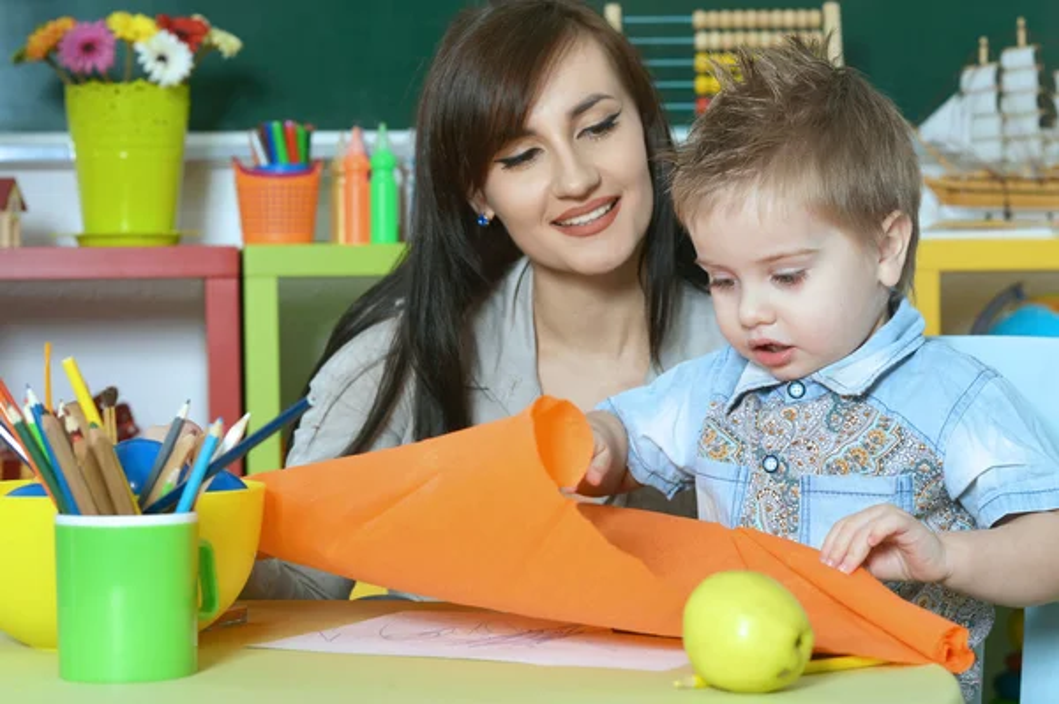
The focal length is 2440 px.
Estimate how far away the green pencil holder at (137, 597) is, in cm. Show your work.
Edges: (129, 515), (129, 683)
Actual size parallel to the image plane ≈ 9.4 cm
Size in the image = 683 - 515 = 168 px
Distance = focal length × actual size / size in the image = 2440 × 9.4 / 168 = 136.5 cm
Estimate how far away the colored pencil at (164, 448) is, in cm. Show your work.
Edges: (188, 399), (141, 507)
Actual size parallel to the image plane ≈ 6.9 cm
Size in the image = √((188 - 141)² + (507 - 399)²) = 118 px
Distance = focal length × actual size / size in the image = 2440 × 6.9 / 118 = 142.7 cm
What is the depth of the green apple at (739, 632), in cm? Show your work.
Edges: (681, 633), (813, 633)
Actual size parallel to the image plane ≈ 7.1 cm
Size in the image = 813 - 681 = 132 px
Distance = focal length × actual size / size in the image = 2440 × 7.1 / 132 = 131.2 cm
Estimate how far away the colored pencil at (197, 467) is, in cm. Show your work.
Edges: (220, 419), (181, 513)
Actual size parallel to the image plane ≈ 5.9 cm
Size in the image = √((220 - 181)² + (513 - 419)²) = 102 px
Distance = focal length × actual size / size in the image = 2440 × 5.9 / 102 = 141.1 cm
